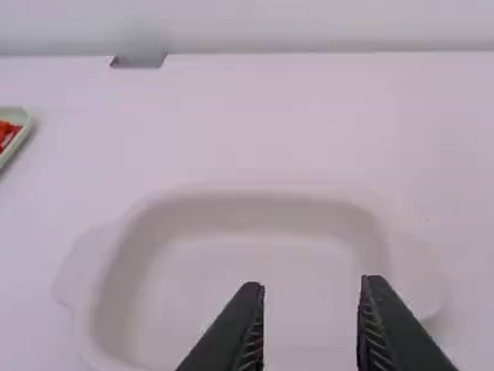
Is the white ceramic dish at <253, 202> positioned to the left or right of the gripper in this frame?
left

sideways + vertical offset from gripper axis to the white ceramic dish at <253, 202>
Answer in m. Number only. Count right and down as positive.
[-0.045, 0.121]

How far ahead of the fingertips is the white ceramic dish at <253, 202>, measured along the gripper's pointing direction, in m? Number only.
0.215

